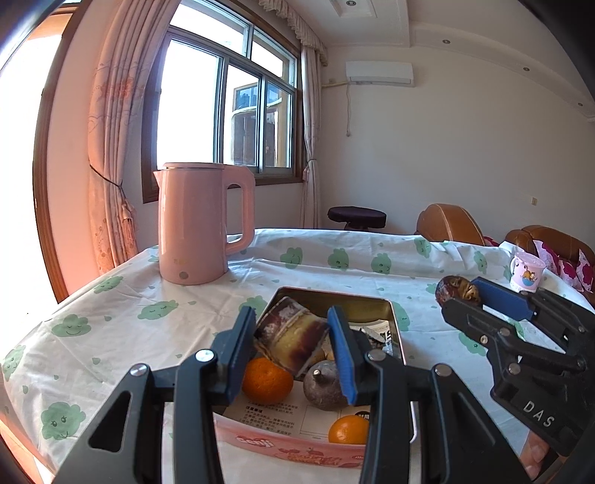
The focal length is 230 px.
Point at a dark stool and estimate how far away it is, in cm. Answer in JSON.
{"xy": [357, 216], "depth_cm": 202.6}
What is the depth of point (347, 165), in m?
2.402
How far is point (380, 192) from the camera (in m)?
2.338
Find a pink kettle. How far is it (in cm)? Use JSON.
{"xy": [201, 227], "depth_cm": 36.5}
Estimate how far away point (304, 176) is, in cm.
232.7
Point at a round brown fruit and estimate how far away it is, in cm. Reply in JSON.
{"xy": [324, 385], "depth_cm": 15.5}
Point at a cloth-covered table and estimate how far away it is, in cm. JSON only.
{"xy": [112, 335], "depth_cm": 21.6}
